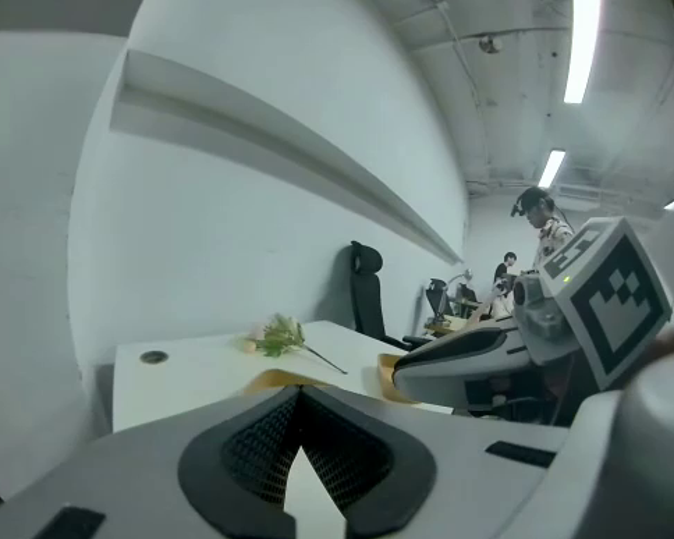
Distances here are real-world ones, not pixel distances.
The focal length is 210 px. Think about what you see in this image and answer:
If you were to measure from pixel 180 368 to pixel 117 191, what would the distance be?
1.612 ft

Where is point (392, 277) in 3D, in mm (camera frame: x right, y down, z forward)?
(441, 65, 1691)

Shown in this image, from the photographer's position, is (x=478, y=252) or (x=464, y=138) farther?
(x=478, y=252)

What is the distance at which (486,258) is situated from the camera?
4.01 metres

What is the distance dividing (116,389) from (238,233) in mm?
570

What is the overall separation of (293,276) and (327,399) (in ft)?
2.67

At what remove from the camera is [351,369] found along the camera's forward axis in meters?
0.53

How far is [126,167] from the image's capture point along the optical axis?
0.36 meters

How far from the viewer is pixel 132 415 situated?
0.609 feet

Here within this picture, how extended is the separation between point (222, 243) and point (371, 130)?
2.969ft

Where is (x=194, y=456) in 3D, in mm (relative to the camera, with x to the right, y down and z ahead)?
(-37, 52, 37)

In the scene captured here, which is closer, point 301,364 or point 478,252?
point 301,364

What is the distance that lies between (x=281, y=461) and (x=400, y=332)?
7.016 feet

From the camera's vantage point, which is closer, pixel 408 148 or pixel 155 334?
pixel 155 334

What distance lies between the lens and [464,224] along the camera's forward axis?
12.483 feet

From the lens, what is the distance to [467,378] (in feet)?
0.39

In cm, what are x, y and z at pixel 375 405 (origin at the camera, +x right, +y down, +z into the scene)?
(1.8, 5.8, 8.1)

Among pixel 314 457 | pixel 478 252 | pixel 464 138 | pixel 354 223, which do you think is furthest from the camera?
pixel 478 252

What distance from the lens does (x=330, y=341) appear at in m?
0.71

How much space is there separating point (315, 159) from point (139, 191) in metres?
0.71

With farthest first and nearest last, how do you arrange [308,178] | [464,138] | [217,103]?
1. [464,138]
2. [308,178]
3. [217,103]

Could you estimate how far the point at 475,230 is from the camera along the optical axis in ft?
13.74

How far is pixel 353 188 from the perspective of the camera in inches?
45.44
